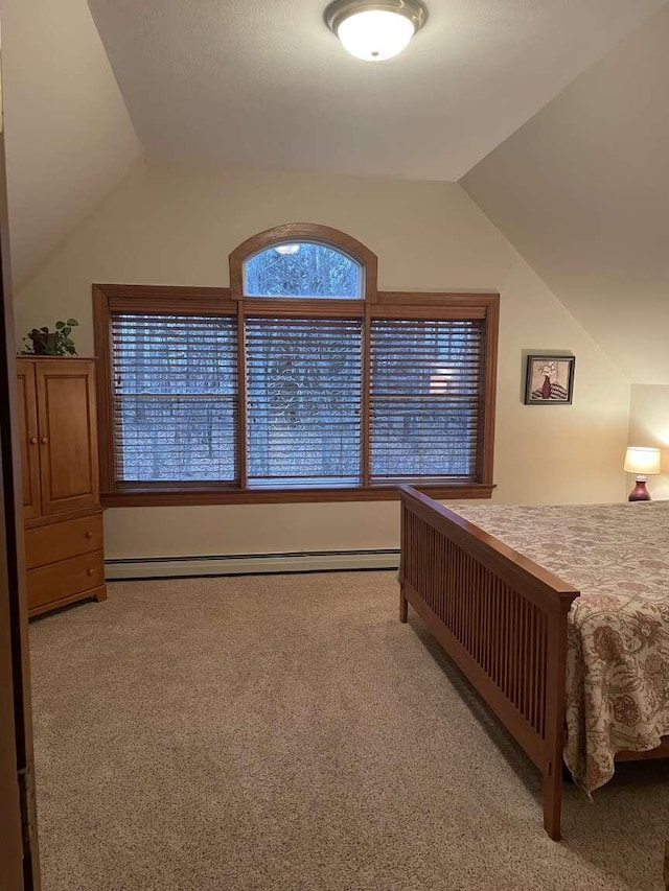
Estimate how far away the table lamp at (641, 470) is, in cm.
438.3
